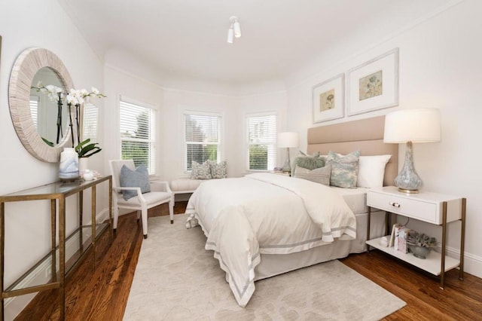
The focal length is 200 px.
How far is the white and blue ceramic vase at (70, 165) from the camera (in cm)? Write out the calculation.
Opposite edges: (68, 147), (68, 179)
Physical size: about 28.8 cm
Size in pixels = 179 - 147 = 32 px
Depth = focal length * physical size / size in pixels = 200 * 28.8 / 32 = 180.0 cm
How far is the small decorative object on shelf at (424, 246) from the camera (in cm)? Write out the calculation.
Opposite edges: (407, 234), (437, 246)
Physical size: about 29.9 cm
Size in pixels = sqrt((437 - 407)^2 + (246 - 234)^2) = 32 px
Depth = focal length * physical size / size in pixels = 200 * 29.9 / 32 = 186.9 cm
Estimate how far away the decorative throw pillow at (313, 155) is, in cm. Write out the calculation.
Opposite edges: (298, 152), (320, 154)
Physical size: about 32.3 cm
Size in pixels = sqrt((320 - 298)^2 + (154 - 152)^2) = 22 px
Depth = focal length * physical size / size in pixels = 200 * 32.3 / 22 = 293.6 cm
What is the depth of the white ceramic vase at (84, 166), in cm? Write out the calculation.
Opposite edges: (82, 157), (82, 177)
Physical size: about 19.5 cm
Size in pixels = 177 - 157 = 20 px
Depth = focal length * physical size / size in pixels = 200 * 19.5 / 20 = 195.0 cm
